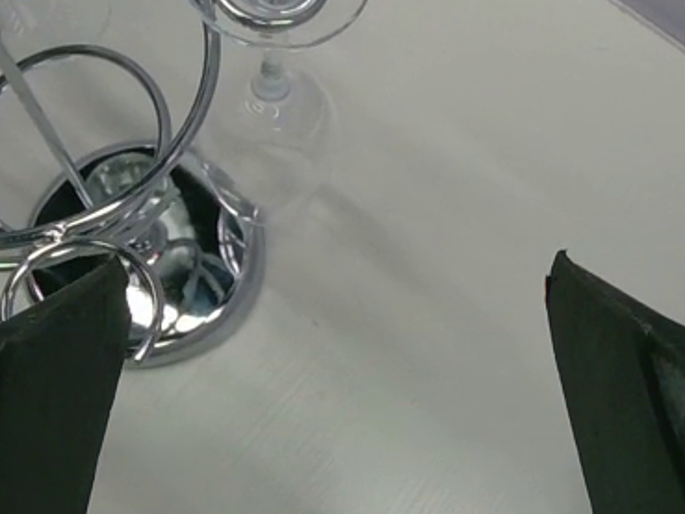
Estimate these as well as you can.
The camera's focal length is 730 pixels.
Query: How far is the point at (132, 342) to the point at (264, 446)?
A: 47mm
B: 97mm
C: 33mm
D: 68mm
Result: B
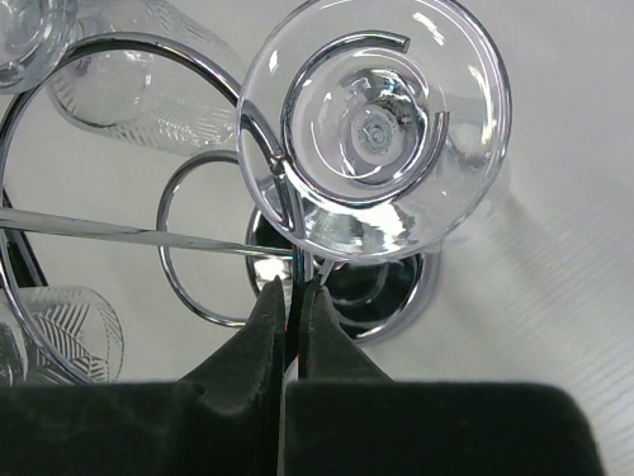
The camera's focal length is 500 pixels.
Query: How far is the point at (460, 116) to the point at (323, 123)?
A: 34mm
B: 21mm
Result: A
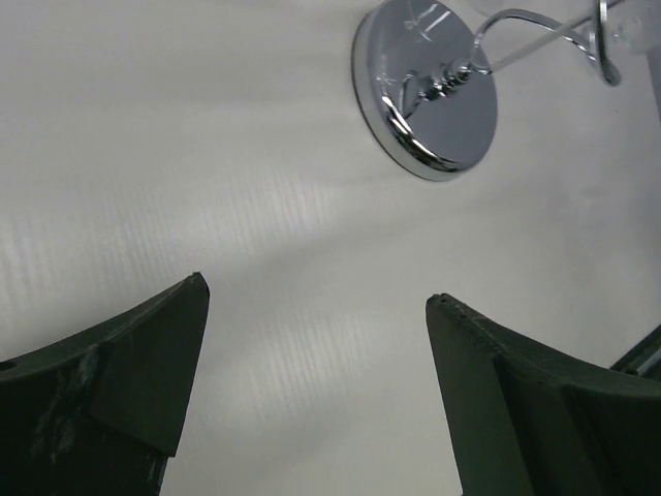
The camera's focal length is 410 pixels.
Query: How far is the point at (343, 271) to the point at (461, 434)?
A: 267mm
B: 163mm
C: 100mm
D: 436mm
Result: B
